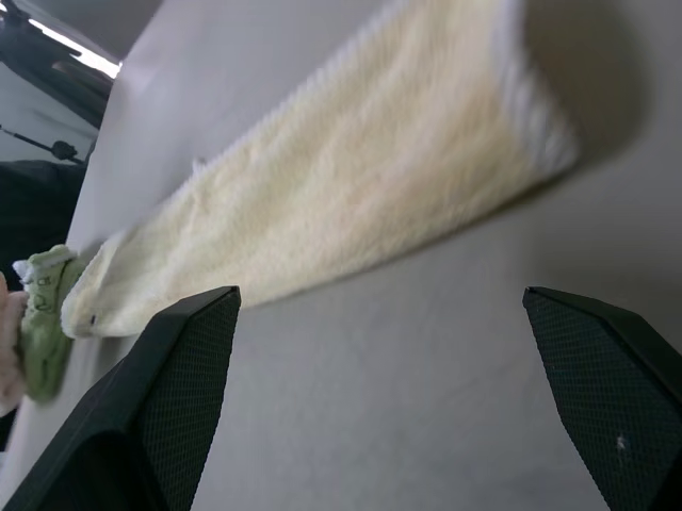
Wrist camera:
**Question:** How far away does the spot at pixel (445, 371) sit from the point where this was shot?
[1] 2 centimeters
[2] 7 centimeters
[3] 13 centimeters
[4] 3 centimeters
**Answer:** 3

**Question:** From where this photo was taken, how far away is the spot at pixel (339, 226)?
[1] 18 centimeters
[2] 11 centimeters
[3] 30 centimeters
[4] 6 centimeters
**Answer:** 1

**Question:** Roughly how much farther back than the spot at pixel (488, 392) is the spot at pixel (323, 171)?
[1] 4 centimeters
[2] 2 centimeters
[3] 7 centimeters
**Answer:** 3

